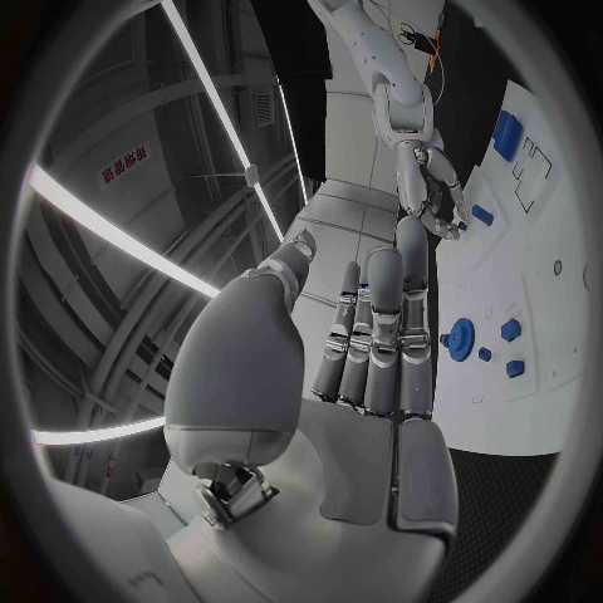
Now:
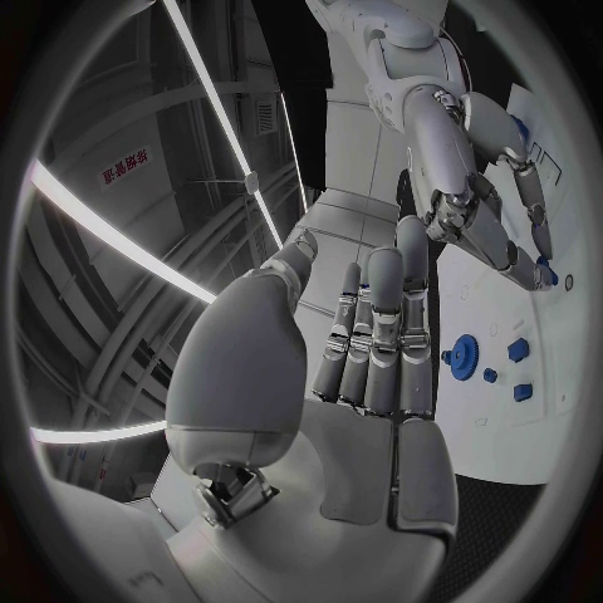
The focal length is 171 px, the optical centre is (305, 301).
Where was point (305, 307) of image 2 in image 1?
[308, 298]
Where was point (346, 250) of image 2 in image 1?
[346, 242]
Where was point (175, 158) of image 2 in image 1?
[174, 154]
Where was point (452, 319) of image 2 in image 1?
[450, 304]
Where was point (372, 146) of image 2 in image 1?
[372, 136]
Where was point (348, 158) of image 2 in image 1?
[348, 149]
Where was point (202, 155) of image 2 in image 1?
[201, 149]
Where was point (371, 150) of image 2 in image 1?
[370, 140]
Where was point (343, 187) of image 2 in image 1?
[343, 178]
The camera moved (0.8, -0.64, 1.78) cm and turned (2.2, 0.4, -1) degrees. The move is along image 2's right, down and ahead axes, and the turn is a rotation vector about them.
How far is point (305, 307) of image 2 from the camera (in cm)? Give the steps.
In image 1: (308, 298)
Lens distortion: small
With the camera's turn undone = (308, 298) rotated by (-2.2, -0.4, 1) degrees = (307, 305)
Disparity in x = 307 − 305 = 2 px, too small to triangulate
Estimated depth ≈ 153.0 cm
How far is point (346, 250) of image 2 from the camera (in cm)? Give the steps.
In image 1: (346, 242)
Lens distortion: too large to triangulate
Estimated depth ≈ 185.3 cm
